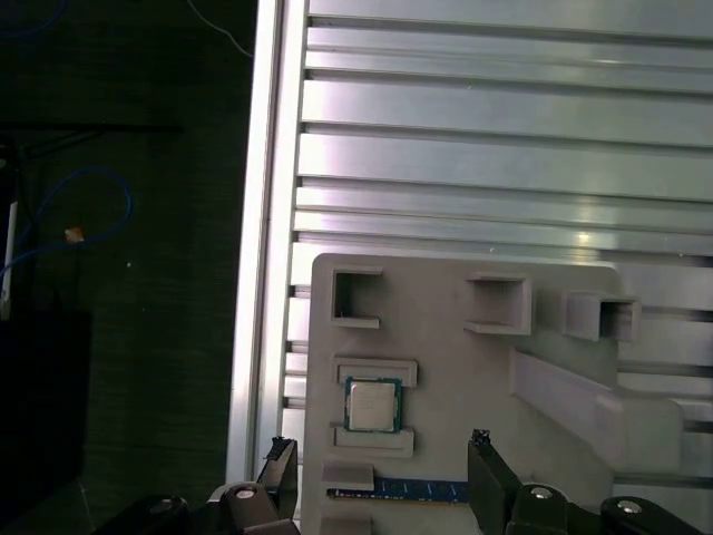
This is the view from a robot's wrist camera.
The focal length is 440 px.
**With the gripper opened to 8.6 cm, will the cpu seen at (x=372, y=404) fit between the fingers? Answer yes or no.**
Yes.

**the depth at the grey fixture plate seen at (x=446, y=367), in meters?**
0.311 m.

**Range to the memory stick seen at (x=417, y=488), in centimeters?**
29.7 cm.

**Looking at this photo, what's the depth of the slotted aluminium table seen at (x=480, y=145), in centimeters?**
32.2 cm.

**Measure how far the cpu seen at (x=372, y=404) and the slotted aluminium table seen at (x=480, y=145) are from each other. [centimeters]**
20.0 cm.

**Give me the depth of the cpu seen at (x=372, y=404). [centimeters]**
29.7 cm.

